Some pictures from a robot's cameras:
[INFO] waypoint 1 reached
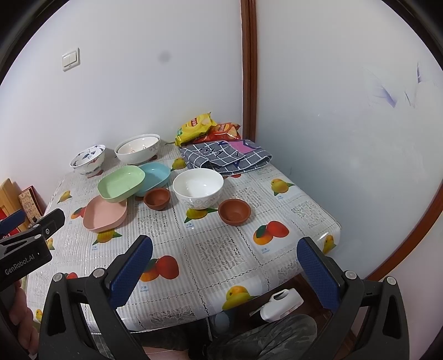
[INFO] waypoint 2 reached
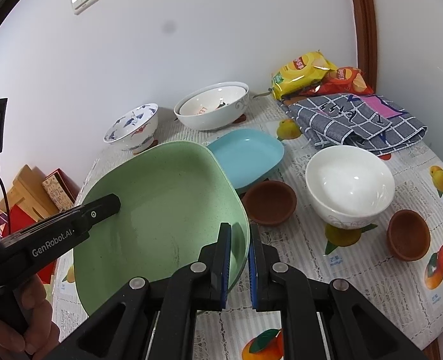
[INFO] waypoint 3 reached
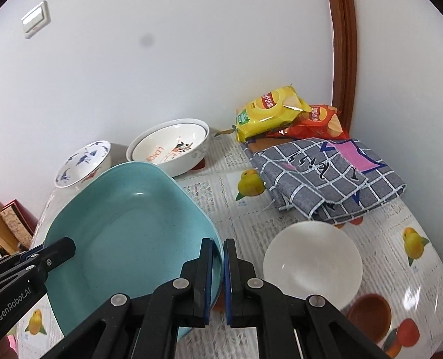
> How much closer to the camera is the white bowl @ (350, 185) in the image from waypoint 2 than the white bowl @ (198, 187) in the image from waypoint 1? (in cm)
20.5 centimeters
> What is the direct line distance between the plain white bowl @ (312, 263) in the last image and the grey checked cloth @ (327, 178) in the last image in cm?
16.5 centimeters
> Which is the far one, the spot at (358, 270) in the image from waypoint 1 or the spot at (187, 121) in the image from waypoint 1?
the spot at (187, 121) in the image from waypoint 1
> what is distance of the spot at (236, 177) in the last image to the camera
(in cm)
39.2 centimeters
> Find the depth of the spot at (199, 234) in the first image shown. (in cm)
35.3 centimeters
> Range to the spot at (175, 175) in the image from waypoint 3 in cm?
40.5 centimeters
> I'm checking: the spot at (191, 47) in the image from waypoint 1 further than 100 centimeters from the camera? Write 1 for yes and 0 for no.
0
